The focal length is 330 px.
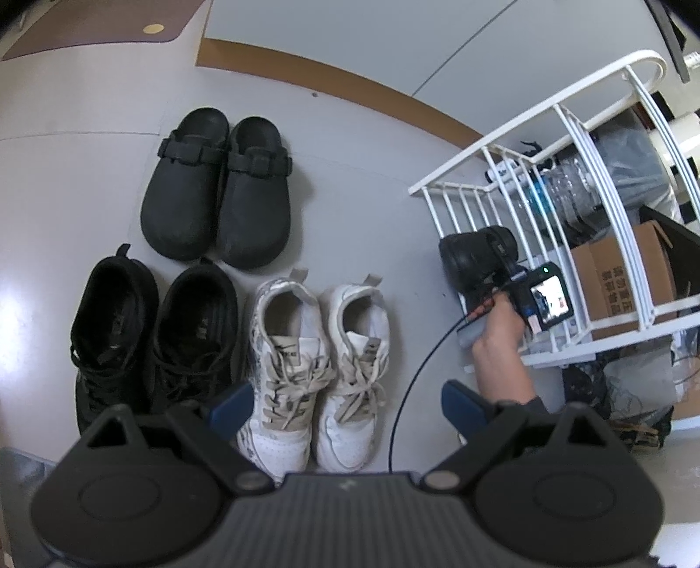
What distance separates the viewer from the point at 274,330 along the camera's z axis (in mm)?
422

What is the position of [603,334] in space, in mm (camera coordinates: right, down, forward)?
(692, 78, 670)

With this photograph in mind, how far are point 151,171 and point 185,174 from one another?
0.117 metres

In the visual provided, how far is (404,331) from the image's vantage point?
58.4 cm

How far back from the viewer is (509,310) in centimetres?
44.7

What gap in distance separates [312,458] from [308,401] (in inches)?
5.20

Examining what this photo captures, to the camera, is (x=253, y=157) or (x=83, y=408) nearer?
(x=83, y=408)

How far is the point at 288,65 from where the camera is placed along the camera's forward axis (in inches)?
21.38

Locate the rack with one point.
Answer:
[547,144]

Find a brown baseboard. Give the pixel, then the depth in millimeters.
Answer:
(350, 88), 622 millimeters

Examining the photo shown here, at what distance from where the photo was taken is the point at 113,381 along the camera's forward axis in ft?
0.867

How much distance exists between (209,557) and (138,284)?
0.367 meters

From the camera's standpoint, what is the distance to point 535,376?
754mm

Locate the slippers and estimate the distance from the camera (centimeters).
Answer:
(255, 211), 43.3 centimeters

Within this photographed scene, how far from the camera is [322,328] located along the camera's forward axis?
45.4 cm

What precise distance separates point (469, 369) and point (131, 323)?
2.007 ft

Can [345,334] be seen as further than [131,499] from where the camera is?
Yes

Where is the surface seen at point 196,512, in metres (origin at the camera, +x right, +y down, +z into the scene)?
(-0.029, 0.039, 0.047)

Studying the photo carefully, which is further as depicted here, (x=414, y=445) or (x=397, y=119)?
(x=397, y=119)

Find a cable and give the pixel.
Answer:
[411, 387]

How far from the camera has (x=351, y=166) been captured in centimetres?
62.0
